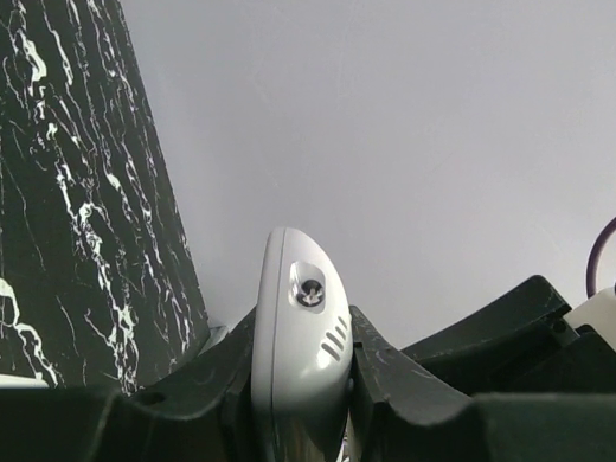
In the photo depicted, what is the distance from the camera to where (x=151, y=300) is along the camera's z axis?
0.539m

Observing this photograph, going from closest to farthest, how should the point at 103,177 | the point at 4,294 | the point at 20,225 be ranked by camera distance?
the point at 4,294, the point at 20,225, the point at 103,177

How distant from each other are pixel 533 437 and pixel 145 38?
78.0 cm

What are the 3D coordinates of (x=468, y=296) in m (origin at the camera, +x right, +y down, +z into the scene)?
(0.271, 0.111, 0.772)

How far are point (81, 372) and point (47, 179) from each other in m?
0.166

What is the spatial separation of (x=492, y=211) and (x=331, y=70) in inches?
13.41

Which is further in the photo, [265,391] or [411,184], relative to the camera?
[411,184]

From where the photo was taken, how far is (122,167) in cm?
54.4

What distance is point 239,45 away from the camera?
72.2 centimetres

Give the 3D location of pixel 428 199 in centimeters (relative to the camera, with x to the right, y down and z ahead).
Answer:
(19.4, -5.0, 74.8)

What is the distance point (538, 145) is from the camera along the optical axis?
28.55 inches

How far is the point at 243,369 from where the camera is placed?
8.9 cm

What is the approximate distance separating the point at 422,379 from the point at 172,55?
0.748 metres

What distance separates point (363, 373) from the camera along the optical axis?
0.087 metres

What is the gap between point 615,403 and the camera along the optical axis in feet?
0.109

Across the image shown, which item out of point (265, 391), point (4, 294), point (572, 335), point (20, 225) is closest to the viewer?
point (265, 391)

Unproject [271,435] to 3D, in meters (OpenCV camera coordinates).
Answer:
(-0.007, 0.037, 0.081)

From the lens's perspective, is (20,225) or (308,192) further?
(308,192)

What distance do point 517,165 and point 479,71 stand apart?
0.515ft

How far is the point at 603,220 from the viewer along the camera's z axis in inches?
29.12

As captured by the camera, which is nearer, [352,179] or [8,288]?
[8,288]

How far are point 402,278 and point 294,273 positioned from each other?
0.702 meters

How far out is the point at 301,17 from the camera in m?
0.712
